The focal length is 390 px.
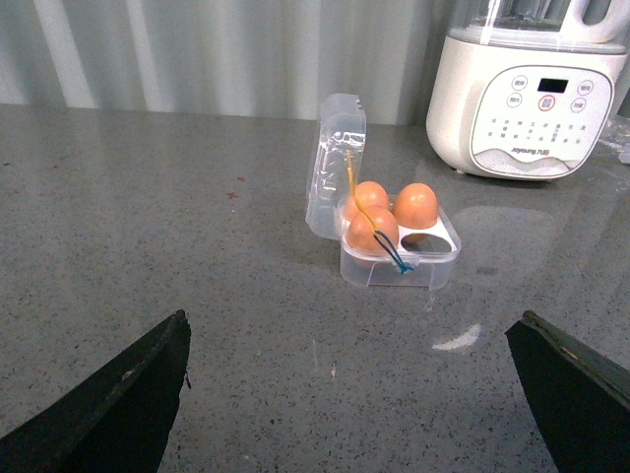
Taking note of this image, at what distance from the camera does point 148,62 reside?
0.709 m

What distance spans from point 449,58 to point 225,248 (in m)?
0.394

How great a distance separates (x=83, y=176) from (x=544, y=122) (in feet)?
1.864

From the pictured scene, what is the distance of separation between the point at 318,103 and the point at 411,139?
0.191m

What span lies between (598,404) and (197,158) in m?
0.554

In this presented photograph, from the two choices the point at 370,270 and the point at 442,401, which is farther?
the point at 370,270

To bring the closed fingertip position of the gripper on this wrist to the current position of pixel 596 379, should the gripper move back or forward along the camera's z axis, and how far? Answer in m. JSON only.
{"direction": "back", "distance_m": 0.028}

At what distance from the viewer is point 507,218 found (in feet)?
1.478

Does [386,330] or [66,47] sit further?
[66,47]

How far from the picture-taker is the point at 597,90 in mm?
444

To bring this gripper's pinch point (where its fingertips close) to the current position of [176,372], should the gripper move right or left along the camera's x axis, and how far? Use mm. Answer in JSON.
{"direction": "left", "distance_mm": 41}

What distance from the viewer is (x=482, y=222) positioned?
0.438 meters

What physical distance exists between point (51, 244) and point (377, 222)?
0.973 feet

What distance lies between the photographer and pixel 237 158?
0.567 meters

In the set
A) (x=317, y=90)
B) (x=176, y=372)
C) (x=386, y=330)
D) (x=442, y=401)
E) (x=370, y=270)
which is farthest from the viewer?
(x=317, y=90)

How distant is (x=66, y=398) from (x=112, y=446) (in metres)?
0.012

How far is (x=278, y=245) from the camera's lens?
37.6 centimetres

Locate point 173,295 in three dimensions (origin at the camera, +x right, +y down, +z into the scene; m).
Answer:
(-0.111, 0.041, 0.309)

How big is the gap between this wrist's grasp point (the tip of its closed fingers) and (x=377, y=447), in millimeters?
146

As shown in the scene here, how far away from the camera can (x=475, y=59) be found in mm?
466

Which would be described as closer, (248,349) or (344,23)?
(248,349)

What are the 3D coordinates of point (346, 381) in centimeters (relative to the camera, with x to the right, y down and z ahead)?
(2.1, 8.8, 24.8)

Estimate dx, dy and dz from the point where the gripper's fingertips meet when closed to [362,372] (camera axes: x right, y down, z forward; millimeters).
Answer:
(23, 63, 153)

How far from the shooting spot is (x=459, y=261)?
1.214ft

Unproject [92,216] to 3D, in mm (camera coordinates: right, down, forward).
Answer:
(-232, -27, 407)

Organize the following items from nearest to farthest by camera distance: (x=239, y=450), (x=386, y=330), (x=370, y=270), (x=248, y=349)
(x=239, y=450) → (x=248, y=349) → (x=386, y=330) → (x=370, y=270)

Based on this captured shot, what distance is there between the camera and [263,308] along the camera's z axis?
0.300 metres
